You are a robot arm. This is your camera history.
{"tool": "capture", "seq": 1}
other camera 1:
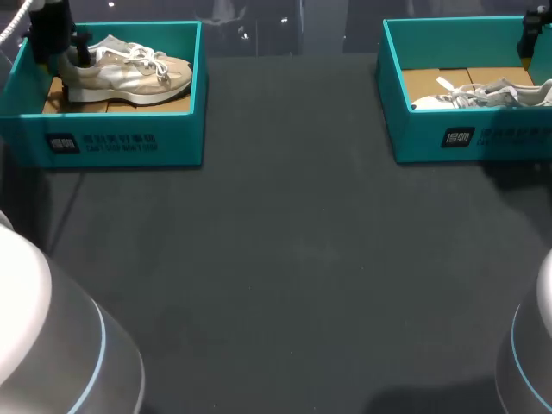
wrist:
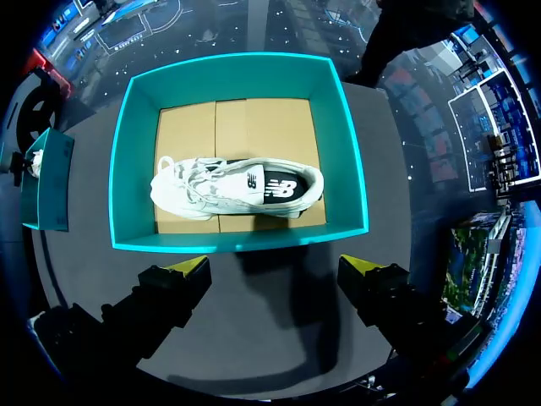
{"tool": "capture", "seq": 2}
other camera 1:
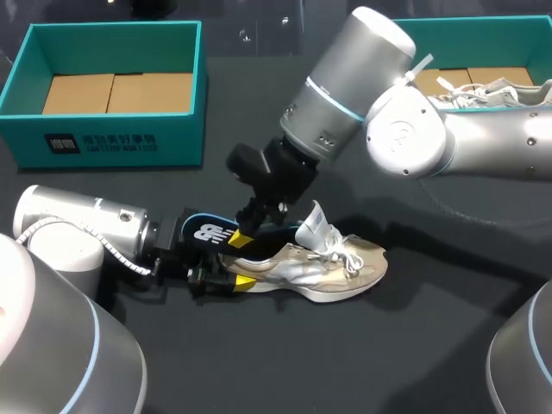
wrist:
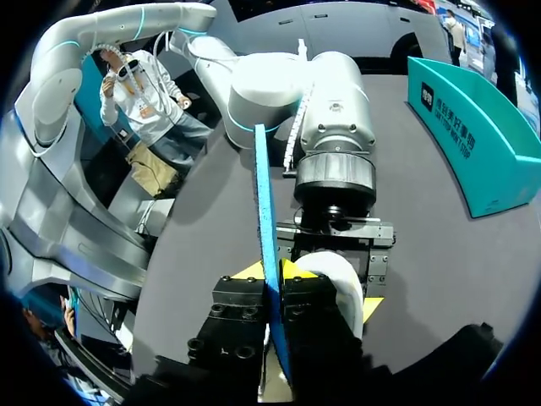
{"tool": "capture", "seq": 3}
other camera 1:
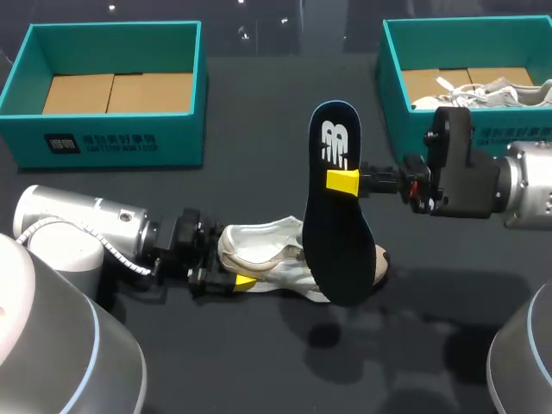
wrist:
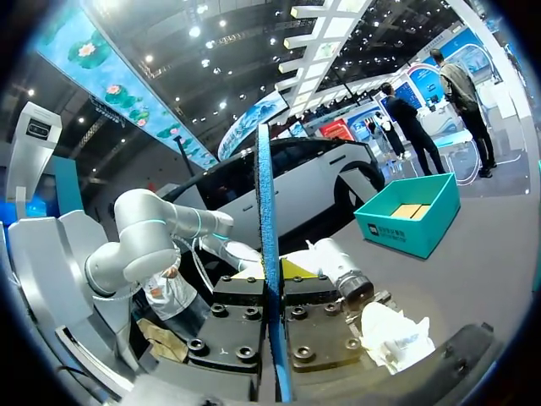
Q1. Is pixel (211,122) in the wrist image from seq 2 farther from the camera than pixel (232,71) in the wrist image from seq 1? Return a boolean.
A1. True

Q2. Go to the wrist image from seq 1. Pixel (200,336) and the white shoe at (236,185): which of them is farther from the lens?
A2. Pixel (200,336)

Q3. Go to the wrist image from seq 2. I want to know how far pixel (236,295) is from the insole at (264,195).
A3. 6 centimetres

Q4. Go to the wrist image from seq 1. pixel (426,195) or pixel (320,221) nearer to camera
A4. Pixel (320,221)

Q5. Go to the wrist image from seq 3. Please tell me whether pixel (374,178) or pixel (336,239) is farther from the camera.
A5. Pixel (374,178)

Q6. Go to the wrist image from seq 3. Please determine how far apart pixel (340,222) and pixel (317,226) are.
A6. 39 centimetres

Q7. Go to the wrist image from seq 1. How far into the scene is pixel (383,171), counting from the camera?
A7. 39 centimetres

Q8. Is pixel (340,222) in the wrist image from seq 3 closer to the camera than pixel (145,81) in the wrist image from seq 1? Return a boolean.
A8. False

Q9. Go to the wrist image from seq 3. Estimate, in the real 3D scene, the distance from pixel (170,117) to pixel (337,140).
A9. 553 centimetres

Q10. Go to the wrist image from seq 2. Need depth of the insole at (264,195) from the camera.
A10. 11 centimetres

